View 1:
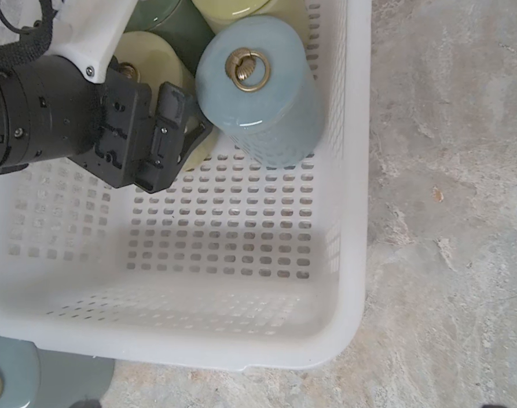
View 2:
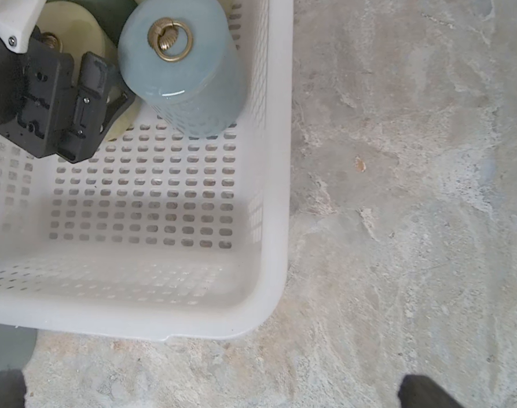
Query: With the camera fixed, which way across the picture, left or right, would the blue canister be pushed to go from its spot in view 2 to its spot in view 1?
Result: Right.
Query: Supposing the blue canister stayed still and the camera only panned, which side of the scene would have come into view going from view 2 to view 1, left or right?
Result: Left.
